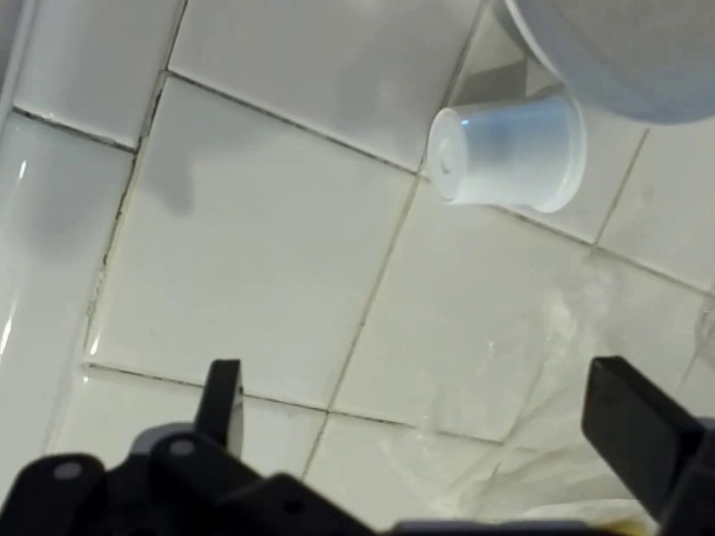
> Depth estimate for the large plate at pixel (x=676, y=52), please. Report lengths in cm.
26.6cm
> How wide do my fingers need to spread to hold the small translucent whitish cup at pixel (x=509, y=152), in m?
0.040m
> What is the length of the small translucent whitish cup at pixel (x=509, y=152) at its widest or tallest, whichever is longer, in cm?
5.9cm
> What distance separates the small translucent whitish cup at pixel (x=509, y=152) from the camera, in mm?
237mm
